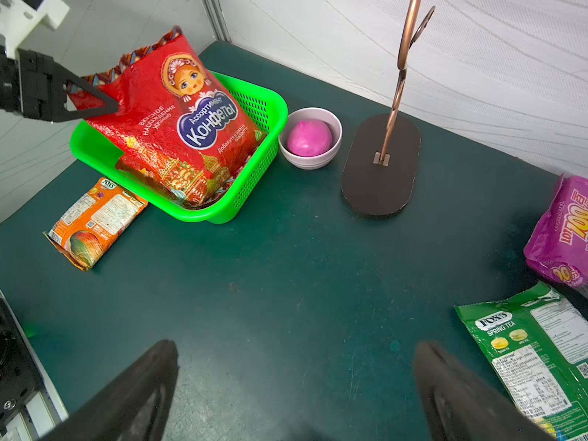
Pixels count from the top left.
the big shiny red candy bag at (x=179, y=115) → pixel (x=117, y=379) length	41 centimeters
depth reading for pixel (x=558, y=155)	42 centimeters
range to the big shiny red candy bag at (x=179, y=115)	40 centimeters
pixel (x=557, y=316) / pixel (x=219, y=425) distance	45 centimeters
measured depth of pixel (x=219, y=425)	33 centimeters
pixel (x=229, y=88) distance to camera	49 centimeters
deeper object, pixel (x=50, y=15) vs pixel (x=117, y=379)	Pixel (x=50, y=15)
pixel (x=155, y=377) depth estimate	8 centimeters
